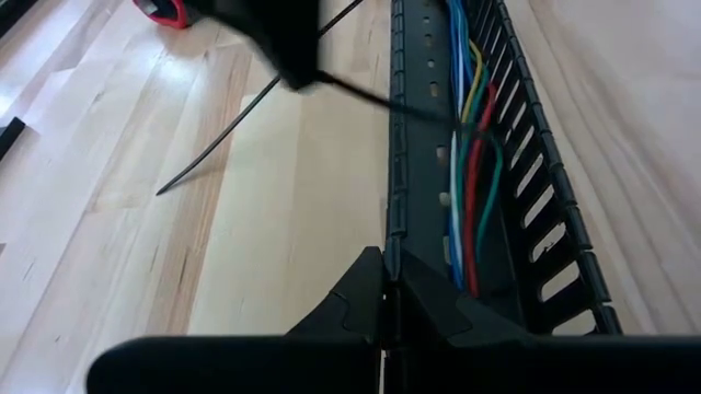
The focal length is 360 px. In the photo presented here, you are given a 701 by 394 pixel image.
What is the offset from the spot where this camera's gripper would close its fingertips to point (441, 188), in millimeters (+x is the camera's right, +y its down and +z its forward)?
(31, -24, 57)

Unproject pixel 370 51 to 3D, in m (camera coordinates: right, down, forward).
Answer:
(0.013, -0.110, 0.262)

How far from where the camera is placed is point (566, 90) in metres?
0.206

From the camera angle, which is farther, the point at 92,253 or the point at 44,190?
the point at 44,190

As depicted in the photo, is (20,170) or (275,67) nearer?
(275,67)

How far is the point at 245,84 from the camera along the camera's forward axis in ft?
0.883

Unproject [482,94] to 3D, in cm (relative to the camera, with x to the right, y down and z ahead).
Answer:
(7.0, -5.7, 19.1)

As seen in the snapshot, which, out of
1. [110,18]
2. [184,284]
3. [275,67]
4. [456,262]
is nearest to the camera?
[275,67]

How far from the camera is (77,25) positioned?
397mm

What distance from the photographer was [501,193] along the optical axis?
163mm

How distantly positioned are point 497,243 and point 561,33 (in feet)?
0.566

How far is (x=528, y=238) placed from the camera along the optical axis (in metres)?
0.140

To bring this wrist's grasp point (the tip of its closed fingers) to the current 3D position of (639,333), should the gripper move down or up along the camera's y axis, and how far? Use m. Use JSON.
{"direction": "down", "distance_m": 0.031}

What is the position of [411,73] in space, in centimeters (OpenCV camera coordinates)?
(3.5, -7.6, 21.2)

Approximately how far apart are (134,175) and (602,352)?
0.265 meters

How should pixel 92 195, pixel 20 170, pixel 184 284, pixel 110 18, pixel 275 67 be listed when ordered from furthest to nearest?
1. pixel 110 18
2. pixel 20 170
3. pixel 92 195
4. pixel 184 284
5. pixel 275 67

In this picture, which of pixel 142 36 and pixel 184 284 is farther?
pixel 142 36

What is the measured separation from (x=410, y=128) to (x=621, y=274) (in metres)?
0.114

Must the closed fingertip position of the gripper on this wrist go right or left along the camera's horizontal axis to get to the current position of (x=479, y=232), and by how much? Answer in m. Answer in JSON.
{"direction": "right", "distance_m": 0.045}

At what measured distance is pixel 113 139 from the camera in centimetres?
26.3

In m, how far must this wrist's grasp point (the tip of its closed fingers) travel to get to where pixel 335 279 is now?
0.063

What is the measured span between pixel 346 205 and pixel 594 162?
0.127m

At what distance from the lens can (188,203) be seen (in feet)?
0.694

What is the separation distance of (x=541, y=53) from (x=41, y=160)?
1.199 ft

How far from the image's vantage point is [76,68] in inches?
13.34

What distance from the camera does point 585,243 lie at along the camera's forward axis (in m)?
0.107

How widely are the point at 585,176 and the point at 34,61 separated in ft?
1.651
